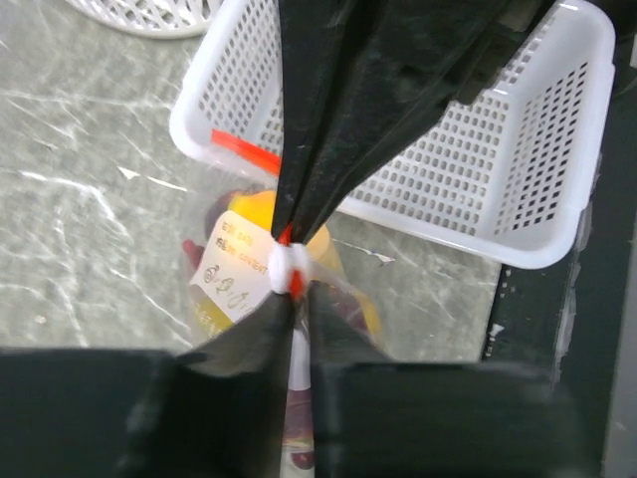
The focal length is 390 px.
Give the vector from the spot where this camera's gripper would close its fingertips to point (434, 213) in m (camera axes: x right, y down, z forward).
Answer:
(0.129, -0.047, 0.260)

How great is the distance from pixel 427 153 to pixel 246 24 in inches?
9.05

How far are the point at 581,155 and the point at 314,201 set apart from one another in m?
0.293

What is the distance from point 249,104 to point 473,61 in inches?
13.80

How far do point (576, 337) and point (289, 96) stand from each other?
0.399m

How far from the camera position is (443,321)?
1.276 ft

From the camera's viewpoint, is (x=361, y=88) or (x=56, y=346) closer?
(x=361, y=88)

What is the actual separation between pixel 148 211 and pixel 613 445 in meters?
0.511

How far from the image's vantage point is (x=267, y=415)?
0.230 ft

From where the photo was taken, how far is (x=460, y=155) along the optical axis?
42.5cm

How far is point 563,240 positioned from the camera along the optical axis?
29.8cm

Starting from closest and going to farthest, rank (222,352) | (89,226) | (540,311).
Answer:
(222,352), (540,311), (89,226)

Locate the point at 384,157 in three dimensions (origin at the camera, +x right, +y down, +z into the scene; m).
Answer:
(0.025, -0.031, 0.146)

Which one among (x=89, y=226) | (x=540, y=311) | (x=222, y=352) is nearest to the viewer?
(x=222, y=352)

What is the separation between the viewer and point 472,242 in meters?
0.302

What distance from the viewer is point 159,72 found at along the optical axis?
0.470 metres

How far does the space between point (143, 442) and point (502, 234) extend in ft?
1.299

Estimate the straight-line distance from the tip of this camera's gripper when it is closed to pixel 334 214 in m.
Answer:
0.274

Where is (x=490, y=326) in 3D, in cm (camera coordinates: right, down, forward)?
(17.3, 8.4, 38.7)

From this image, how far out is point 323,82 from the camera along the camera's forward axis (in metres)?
0.099

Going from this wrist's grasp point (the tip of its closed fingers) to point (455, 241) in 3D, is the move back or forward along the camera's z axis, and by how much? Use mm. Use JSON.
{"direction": "forward", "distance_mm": 154}

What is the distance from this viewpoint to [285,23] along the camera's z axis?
3.69 inches

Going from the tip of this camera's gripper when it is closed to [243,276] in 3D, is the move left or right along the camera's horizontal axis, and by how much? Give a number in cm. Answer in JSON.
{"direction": "left", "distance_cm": 3.6}

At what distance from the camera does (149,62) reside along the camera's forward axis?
0.474 meters

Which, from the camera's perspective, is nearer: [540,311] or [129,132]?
[540,311]

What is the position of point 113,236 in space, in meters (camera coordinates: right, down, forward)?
(-0.220, -0.005, 0.419)

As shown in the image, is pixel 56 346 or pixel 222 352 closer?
pixel 222 352
